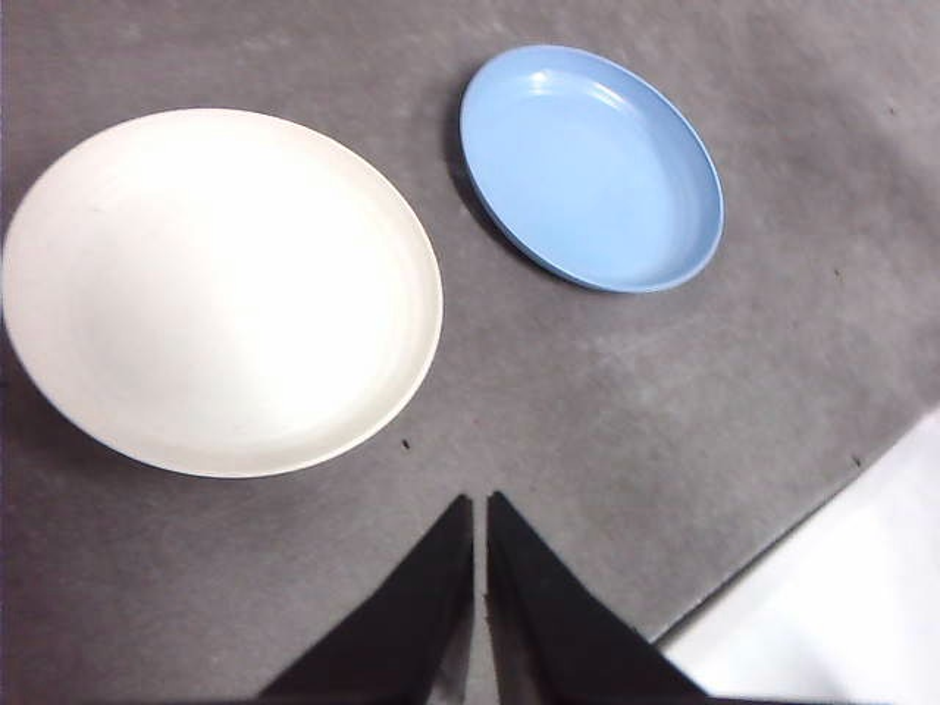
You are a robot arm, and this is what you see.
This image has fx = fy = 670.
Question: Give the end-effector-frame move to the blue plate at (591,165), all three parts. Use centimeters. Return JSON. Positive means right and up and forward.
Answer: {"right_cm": 7.9, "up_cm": 3.0, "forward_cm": 39.6}

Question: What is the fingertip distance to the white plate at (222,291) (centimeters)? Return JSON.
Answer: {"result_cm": 26.4}

